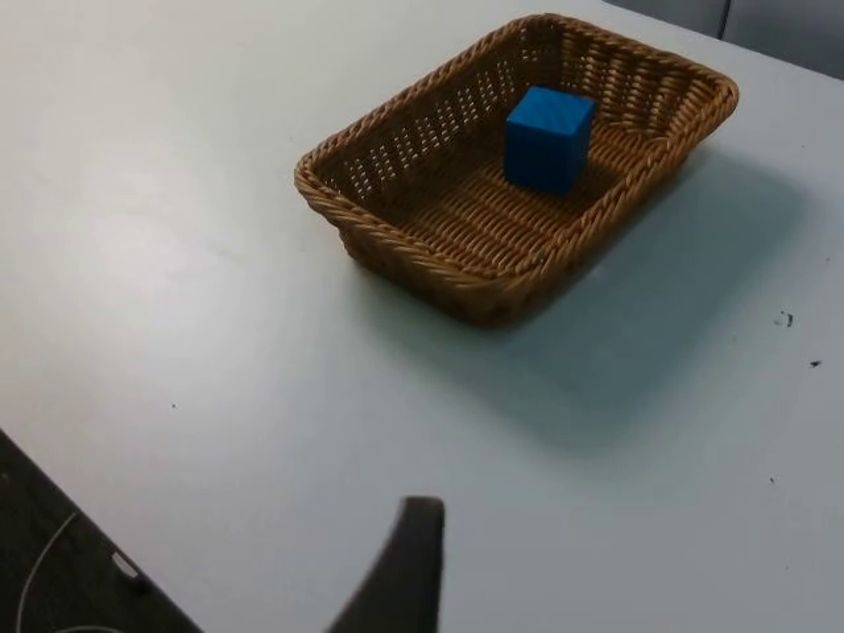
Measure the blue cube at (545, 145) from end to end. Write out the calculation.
Actual size ≈ 7.1 cm
Opposite edges: (538, 188), (555, 91)
Apparent size = √((555 - 538)² + (188 - 91)²) = 98 px
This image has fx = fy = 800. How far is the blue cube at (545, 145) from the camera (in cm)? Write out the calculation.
Depth = focal length · actual size / apparent size = 800 · 7.1 / 98 = 58.0 cm
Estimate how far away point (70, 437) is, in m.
0.48
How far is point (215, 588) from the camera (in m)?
0.41
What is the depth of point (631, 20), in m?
0.79
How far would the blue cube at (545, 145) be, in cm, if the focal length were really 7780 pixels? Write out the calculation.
Depth = focal length · actual size / apparent size = 7780 · 7.1 / 98 = 563.7 cm
